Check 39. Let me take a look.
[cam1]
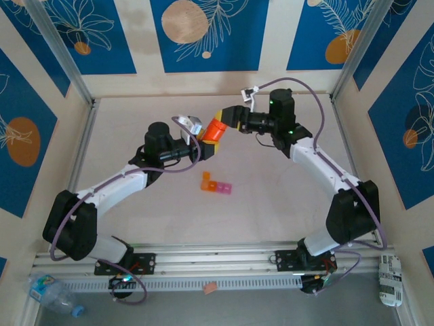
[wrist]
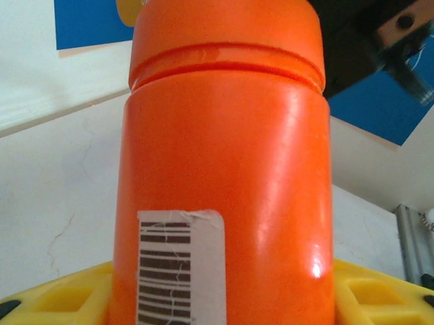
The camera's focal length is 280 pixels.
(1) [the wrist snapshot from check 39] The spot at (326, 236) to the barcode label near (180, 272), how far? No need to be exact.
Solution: ~3 centimetres
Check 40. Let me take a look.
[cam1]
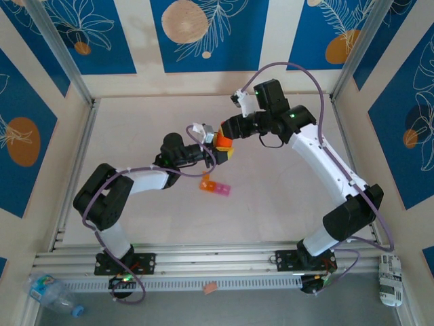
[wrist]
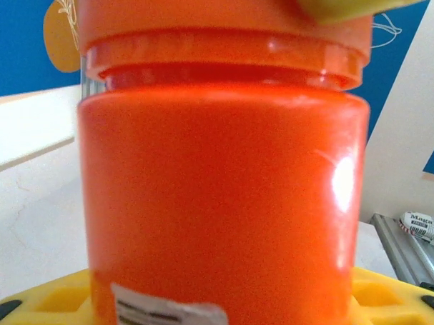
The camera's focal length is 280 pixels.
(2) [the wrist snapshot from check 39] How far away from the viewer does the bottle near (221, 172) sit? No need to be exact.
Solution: ~5 centimetres
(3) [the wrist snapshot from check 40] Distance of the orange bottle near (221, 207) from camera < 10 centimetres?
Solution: yes
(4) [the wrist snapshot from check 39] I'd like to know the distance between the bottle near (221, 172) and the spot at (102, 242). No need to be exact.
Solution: ~37 centimetres
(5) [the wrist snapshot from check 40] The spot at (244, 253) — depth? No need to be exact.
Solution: ~5 centimetres
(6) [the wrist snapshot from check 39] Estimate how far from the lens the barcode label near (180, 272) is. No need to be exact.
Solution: ~5 centimetres
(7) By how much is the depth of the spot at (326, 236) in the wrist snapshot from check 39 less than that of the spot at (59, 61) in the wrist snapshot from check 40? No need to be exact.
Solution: 53 centimetres
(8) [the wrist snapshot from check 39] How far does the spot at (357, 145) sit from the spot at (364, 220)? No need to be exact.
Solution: ~18 centimetres
